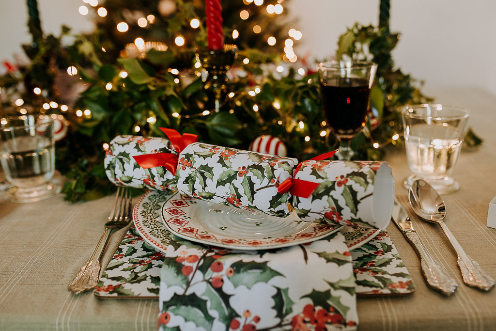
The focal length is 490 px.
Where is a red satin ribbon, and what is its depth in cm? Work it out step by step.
Position in the image: (167, 157)
Edges: (143, 167), (195, 134)
Apparent span = √((195 − 143)² + (167 − 134)²) = 62 px
Real span ≈ 7.1 cm
Depth = focal length × real span ÷ apparent span = 490 × 7.1 ÷ 62 = 56.1 cm
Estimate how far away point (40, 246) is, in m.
0.531
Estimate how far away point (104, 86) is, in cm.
72.8
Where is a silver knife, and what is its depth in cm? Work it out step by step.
Position in the image: (426, 259)
Edges: (395, 199), (449, 295)
Apparent span = √((449 − 395)² + (295 − 199)²) = 110 px
Real span ≈ 10.4 cm
Depth = focal length × real span ÷ apparent span = 490 × 10.4 ÷ 110 = 46.3 cm
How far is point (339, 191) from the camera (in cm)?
45.7
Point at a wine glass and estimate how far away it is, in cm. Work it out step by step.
Position in the image: (346, 99)
Edges: (344, 159), (348, 60)
Apparent span = √((348 − 344)² + (159 − 60)²) = 99 px
Real span ≈ 13.0 cm
Depth = focal length × real span ÷ apparent span = 490 × 13.0 ÷ 99 = 64.3 cm
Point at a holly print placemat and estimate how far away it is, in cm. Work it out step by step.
Position in the image: (148, 264)
Edges: (106, 269), (406, 269)
Apparent span = 406 − 106 = 300 px
Real span ≈ 28.2 cm
Depth = focal length × real span ÷ apparent span = 490 × 28.2 ÷ 300 = 46.1 cm
